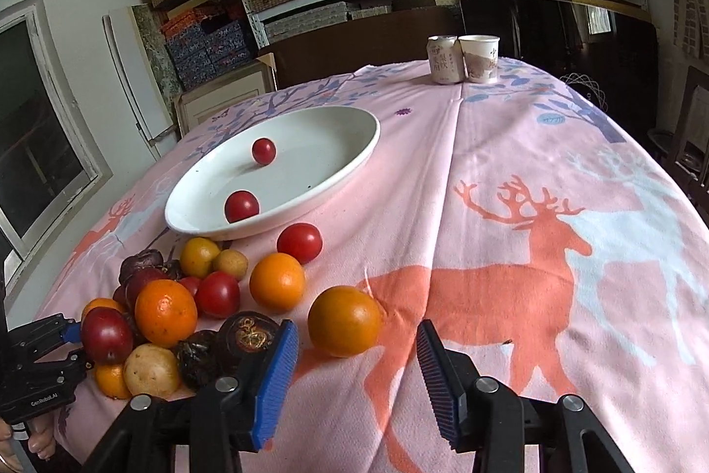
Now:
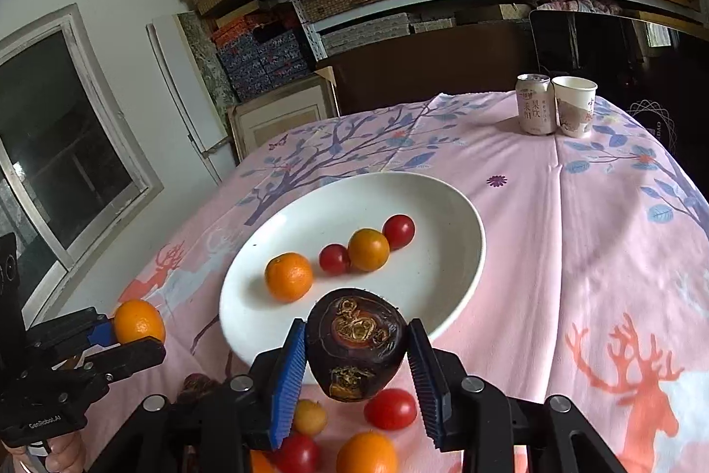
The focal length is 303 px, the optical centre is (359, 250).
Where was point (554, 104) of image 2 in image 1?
[461, 58]
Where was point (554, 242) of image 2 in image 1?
[446, 140]
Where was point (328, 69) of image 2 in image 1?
[269, 55]
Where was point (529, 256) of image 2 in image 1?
[422, 148]
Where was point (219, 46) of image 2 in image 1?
[168, 38]
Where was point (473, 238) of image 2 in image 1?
[370, 133]
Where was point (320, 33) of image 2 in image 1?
[263, 22]
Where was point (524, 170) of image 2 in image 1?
[428, 104]
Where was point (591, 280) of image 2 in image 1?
[478, 156]
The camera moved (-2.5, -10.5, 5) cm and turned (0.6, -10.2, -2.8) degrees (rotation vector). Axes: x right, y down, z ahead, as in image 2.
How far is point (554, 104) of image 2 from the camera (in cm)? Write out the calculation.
Match in image 1: (461, 58)
Lens distortion: too large to triangulate
Depth: about 35.2 cm
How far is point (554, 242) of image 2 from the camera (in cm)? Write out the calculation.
Match in image 1: (446, 140)
Lens distortion: too large to triangulate
Depth: about 23.8 cm
